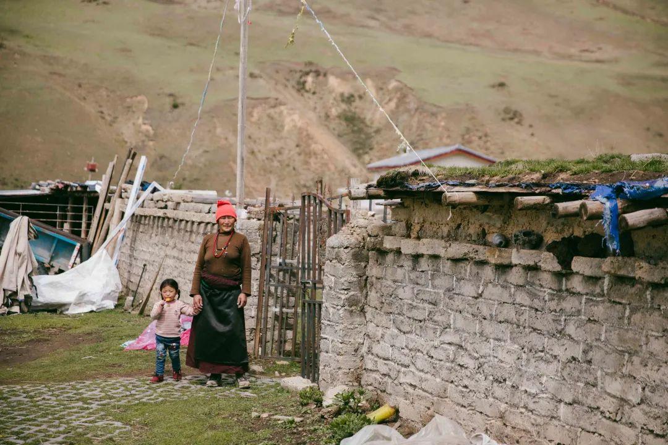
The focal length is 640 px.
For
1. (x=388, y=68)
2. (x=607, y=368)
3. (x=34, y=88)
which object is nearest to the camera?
(x=607, y=368)

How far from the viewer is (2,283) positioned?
40.9ft

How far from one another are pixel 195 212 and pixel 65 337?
3025 mm

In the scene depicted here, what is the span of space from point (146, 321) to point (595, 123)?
4618cm

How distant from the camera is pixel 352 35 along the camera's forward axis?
63312 mm

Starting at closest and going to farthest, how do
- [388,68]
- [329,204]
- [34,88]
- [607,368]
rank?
[607,368] < [329,204] < [34,88] < [388,68]

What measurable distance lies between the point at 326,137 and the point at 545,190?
1591 inches

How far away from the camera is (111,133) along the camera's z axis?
4075 cm

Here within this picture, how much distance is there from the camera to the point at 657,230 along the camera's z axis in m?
3.86

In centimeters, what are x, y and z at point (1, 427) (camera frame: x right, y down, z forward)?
(-296, 183, 574)

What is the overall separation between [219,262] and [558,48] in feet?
227

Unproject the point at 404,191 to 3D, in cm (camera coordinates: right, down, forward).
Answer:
(64, -28, 584)

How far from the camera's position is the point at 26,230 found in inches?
514

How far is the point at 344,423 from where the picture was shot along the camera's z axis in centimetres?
573

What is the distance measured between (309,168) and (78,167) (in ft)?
45.8

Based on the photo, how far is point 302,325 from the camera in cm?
777

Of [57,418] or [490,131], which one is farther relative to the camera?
[490,131]

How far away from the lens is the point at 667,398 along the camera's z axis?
3752 mm

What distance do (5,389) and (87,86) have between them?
3990 centimetres

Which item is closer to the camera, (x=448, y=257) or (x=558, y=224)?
(x=558, y=224)

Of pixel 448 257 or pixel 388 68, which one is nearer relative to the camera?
pixel 448 257

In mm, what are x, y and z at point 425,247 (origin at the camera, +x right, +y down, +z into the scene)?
(824, 226, 5812)

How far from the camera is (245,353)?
7609 millimetres
